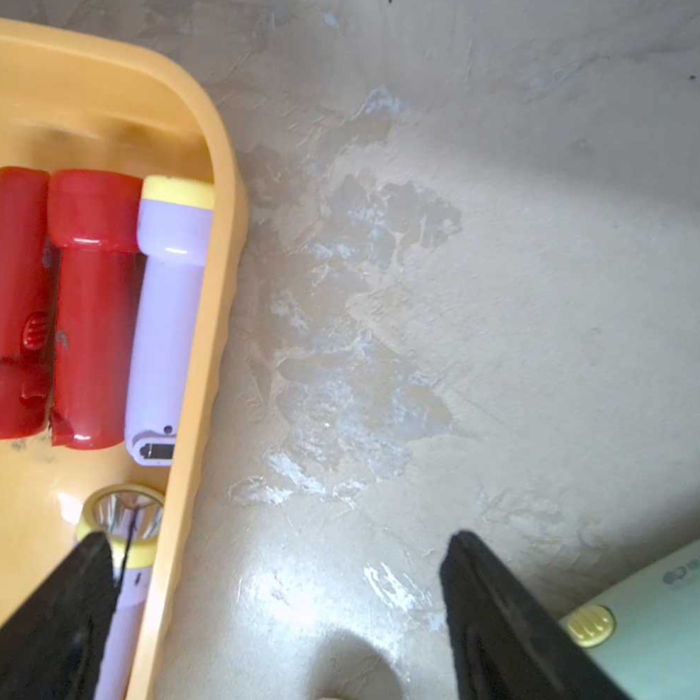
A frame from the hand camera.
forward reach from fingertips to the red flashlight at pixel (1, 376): 12 centimeters
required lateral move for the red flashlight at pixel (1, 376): Left
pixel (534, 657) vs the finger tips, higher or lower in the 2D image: Lower
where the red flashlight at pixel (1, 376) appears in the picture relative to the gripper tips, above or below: Above
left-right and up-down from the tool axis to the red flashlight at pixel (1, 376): Left: 14 centimeters, down: 4 centimeters
